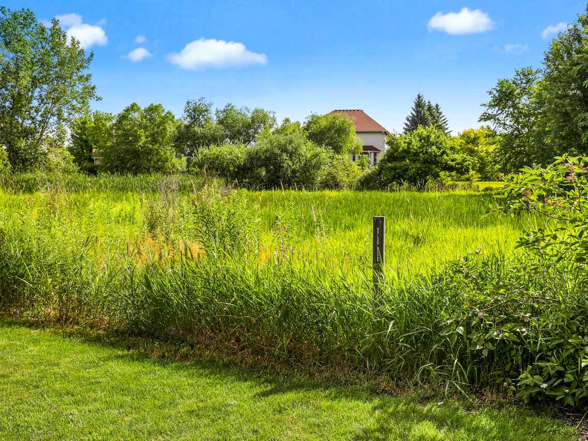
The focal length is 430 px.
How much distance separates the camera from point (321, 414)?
3030mm

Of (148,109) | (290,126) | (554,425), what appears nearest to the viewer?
(554,425)

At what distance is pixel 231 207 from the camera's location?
5.77 metres

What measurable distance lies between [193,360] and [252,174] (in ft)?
56.1

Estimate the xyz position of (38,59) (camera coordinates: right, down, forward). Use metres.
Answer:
(-17.12, -10.76, 28.87)

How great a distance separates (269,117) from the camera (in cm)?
4893

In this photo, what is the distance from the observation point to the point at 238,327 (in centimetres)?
421

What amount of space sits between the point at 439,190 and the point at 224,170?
10.2 metres

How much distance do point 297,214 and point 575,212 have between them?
199 inches

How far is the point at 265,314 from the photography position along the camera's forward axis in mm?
4109

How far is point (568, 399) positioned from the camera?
296 centimetres

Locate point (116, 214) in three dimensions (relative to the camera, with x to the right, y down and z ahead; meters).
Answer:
(-3.95, -0.14, 9.62)

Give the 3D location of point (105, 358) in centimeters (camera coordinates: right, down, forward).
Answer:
(-183, 134, 419)

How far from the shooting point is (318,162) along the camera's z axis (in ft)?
71.9

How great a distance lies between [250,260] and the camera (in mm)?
4887

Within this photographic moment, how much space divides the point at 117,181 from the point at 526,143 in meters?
20.3

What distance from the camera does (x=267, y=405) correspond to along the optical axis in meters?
3.18

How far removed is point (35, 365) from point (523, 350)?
171 inches

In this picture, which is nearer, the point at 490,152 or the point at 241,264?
the point at 241,264

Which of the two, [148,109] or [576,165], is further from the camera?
[148,109]

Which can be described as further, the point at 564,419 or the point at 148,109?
the point at 148,109

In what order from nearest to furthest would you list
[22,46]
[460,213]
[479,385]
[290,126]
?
[479,385], [460,213], [22,46], [290,126]

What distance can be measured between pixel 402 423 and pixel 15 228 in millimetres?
6148
